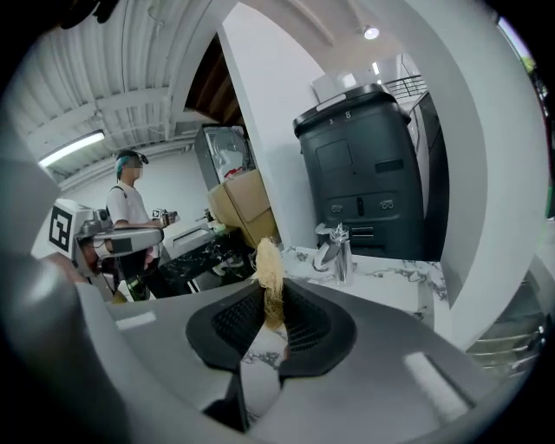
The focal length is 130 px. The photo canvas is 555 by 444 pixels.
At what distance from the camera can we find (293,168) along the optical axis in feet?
2.839

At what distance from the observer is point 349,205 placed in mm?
560

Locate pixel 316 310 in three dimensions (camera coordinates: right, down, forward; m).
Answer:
(0.023, 0.054, 0.064)

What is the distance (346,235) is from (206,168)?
1761mm

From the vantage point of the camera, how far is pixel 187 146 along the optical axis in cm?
248.3

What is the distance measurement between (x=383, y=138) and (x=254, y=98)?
0.750m

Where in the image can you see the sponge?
(270,260)

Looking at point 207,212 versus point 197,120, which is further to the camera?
point 197,120

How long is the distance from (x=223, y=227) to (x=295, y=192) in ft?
1.844

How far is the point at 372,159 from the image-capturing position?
0.431m

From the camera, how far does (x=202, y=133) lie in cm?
127.9

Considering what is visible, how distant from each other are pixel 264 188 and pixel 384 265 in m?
0.729

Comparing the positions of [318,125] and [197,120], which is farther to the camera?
[197,120]

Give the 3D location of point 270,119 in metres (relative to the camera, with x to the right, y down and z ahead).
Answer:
(-0.033, -0.635, 0.732)

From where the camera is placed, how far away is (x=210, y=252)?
2.241 feet

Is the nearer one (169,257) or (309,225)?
(169,257)

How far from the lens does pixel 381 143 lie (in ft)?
1.279

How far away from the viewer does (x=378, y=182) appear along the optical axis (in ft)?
1.469
